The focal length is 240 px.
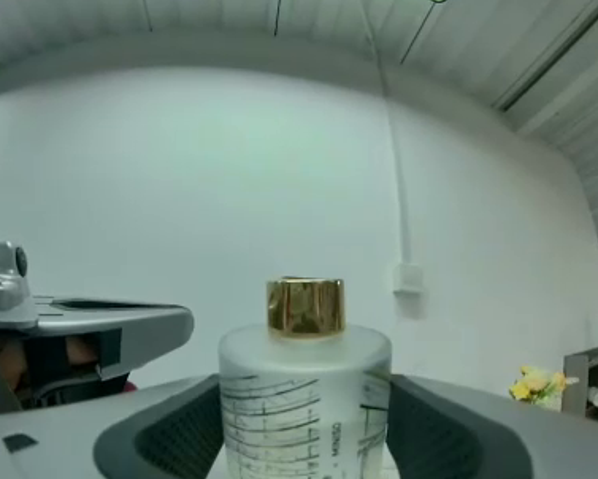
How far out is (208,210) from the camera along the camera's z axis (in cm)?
68.5

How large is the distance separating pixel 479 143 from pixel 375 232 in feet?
2.912

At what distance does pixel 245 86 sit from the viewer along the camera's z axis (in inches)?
34.74

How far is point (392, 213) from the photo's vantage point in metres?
0.781

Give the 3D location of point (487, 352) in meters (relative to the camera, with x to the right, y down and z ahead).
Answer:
(0.683, 0.399, 0.668)

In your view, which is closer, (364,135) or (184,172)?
(184,172)

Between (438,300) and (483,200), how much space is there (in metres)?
0.544

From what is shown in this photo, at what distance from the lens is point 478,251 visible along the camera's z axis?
2.614 feet

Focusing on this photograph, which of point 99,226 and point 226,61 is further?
point 226,61

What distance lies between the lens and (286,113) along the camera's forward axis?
85.9cm

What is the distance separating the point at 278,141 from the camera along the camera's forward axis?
2.648ft

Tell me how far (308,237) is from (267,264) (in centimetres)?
14.6

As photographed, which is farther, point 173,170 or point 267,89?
point 267,89

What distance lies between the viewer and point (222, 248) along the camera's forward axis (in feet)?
2.150

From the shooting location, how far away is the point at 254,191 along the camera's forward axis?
0.729m

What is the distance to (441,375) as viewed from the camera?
62.1 centimetres

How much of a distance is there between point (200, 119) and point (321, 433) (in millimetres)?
958

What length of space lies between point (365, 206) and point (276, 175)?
307 mm

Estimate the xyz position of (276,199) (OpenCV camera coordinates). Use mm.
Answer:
(-68, -125, 731)

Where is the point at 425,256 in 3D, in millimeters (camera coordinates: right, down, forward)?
(429, 52, 749)

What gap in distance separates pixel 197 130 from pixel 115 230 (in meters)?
0.431
